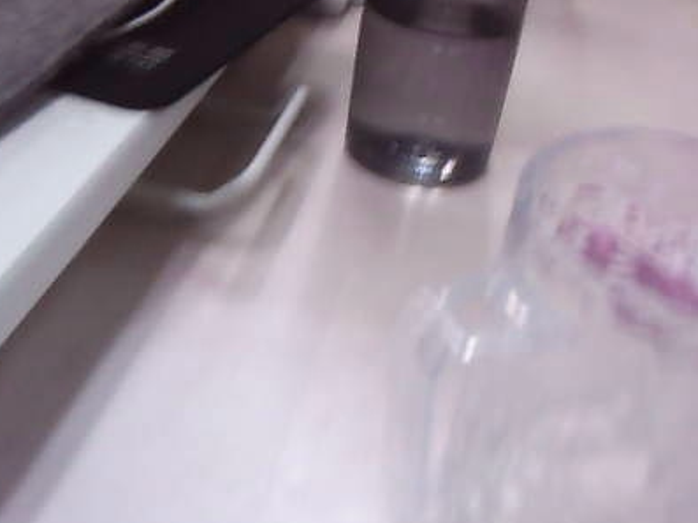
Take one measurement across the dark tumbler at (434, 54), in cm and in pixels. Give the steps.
Real size: about 7.0 cm
Endpoints: (360, 37), (511, 72)
Size in pixels = sqrt((511 - 360)^2 + (72 - 37)^2) = 155 px
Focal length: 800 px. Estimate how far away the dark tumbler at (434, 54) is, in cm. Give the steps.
Depth = focal length * real size / size in pixels = 800 * 7.0 / 155 = 36.1 cm
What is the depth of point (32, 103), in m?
0.277
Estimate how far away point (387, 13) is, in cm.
34.7
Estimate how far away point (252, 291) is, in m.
0.309
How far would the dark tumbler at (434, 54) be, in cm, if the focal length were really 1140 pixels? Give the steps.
Depth = focal length * real size / size in pixels = 1140 * 7.0 / 155 = 51.5 cm
